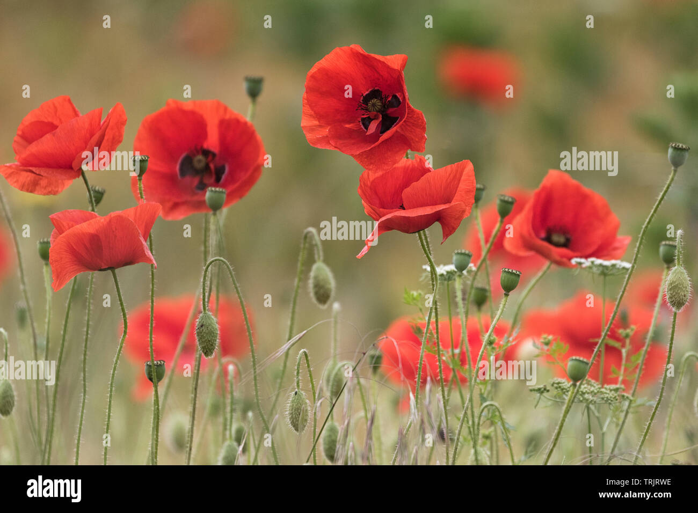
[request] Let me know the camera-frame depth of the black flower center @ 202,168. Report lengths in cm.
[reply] 65.7
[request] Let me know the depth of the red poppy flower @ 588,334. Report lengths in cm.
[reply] 67.3
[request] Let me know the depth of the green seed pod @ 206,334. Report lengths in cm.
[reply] 54.9
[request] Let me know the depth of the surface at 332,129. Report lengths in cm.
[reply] 57.9
